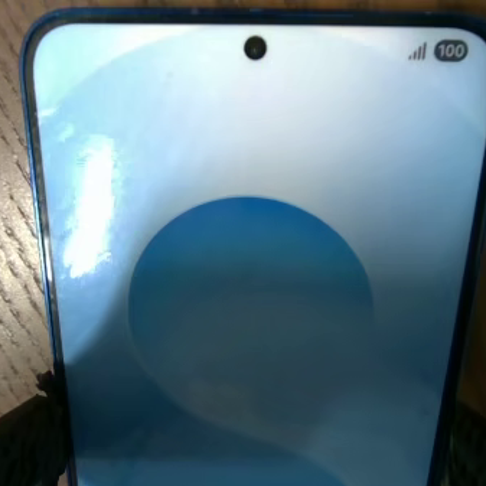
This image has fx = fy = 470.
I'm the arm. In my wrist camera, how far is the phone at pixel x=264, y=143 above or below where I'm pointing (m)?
up: 0.056

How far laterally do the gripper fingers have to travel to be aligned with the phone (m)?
right: 0.003

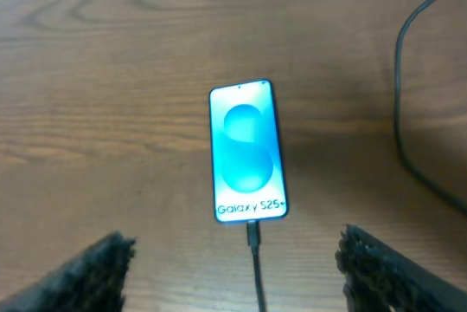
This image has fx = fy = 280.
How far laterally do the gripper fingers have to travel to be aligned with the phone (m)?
right: 0.018

